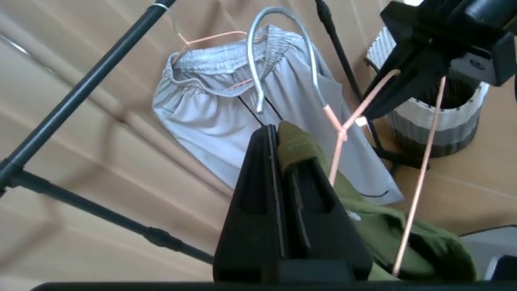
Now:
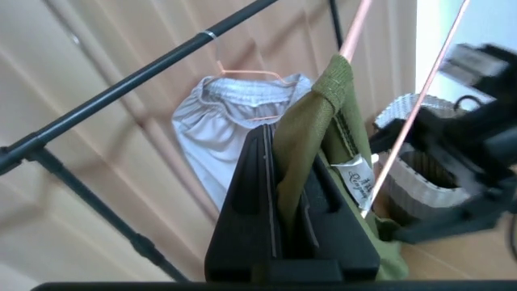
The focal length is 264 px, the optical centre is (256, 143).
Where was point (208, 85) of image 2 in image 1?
[177, 62]
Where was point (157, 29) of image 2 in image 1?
[106, 14]
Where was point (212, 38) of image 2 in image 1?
[165, 9]
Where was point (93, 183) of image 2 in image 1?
[94, 189]
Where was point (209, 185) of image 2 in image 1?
[211, 163]
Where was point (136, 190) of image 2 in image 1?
[140, 185]
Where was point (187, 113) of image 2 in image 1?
[165, 98]
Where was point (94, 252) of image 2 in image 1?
[119, 251]
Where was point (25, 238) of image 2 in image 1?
[47, 254]
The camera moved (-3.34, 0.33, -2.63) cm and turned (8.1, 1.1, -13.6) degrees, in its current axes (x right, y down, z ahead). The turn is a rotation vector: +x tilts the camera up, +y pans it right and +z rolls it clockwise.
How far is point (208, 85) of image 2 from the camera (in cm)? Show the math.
In image 1: (177, 62)
Lens distortion: small
Corrected for the turn = (177, 62) rotated by (-8.1, -1.1, 13.6) degrees = (191, 85)
Parallax in x = 191 - 208 = -17 px
Pixels from centre = 191 - 256 = -65 px
Depth = (focal length · move right - pixels from centre · move ahead) / parallax = (264 · (-3.34) - (-65) · (-2.63)) / (-17) = (-881.76 - 170.95) / (-17) = -1052.71 / (-17) = 61.9 cm
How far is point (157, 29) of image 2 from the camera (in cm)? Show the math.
In image 1: (106, 14)
Lens distortion: small
Corrected for the turn = (106, 14) rotated by (-8.1, -1.1, 13.6) degrees = (138, 27)
Parallax in x = 138 - 157 = -19 px
Pixels from centre = 138 - 256 = -118 px
Depth = (focal length · move right - pixels from centre · move ahead) / parallax = (264 · (-3.34) - (-118) · (-2.63)) / (-19) = (-881.76 - 310.34) / (-19) = -1192.1 / (-19) = 62.7 cm
